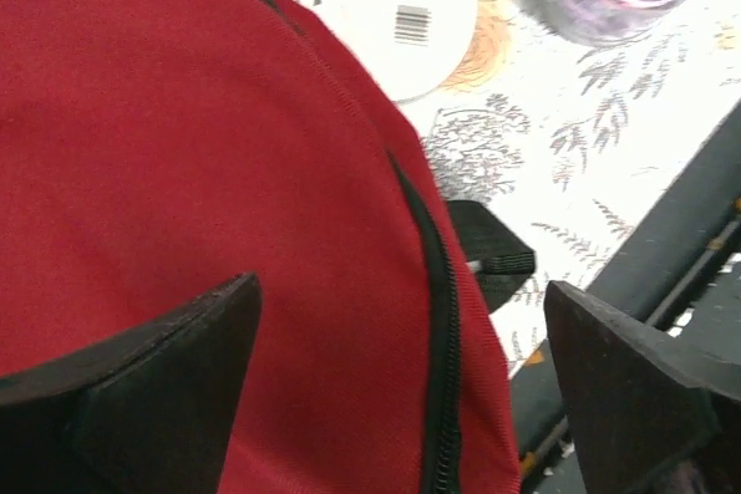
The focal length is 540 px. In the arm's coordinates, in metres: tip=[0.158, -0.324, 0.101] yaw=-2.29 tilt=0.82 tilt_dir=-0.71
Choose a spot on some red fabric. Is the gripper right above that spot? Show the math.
Red fabric: at (123, 144)
Where the gripper would land: (398, 282)
Offset right in the image ~ -0.090 m
Offset up in the image ~ 0.044 m
Image right, in the arm's axes = (cos(yaw), sin(yaw)) = (cos(-2.29), sin(-2.29)) = (-0.659, -0.752)
Image up, in the arm's axes = (-sin(yaw), cos(yaw)) = (0.752, -0.659)
Move = offset right * image right + offset up * image up = -0.090 * (-0.659, -0.752) + 0.044 * (0.752, -0.659) = (0.092, 0.039) m
Target = tip + move = (0.158, -0.324) + (0.092, 0.039) = (0.250, -0.285) m
Distance to move = sqrt(0.092**2 + 0.039**2) = 0.100 m
Lined up (within 0.02 m)? 0.100 >= 0.02, so no
